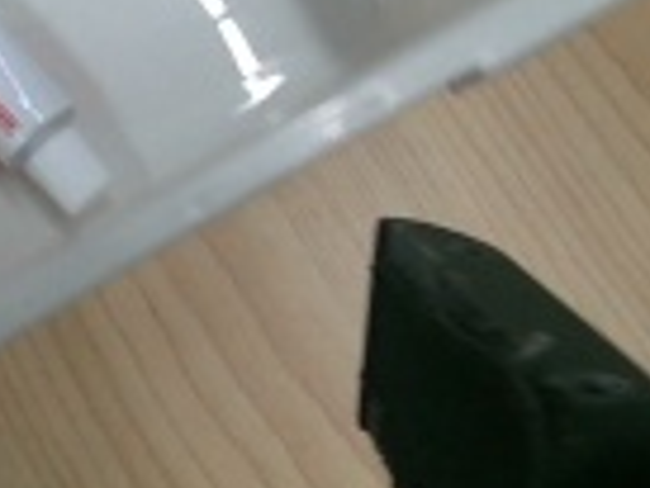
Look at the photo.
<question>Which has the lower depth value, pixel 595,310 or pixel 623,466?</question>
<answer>pixel 623,466</answer>
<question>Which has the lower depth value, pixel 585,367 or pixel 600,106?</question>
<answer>pixel 585,367</answer>
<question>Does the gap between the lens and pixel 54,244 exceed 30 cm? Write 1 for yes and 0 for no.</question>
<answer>0</answer>
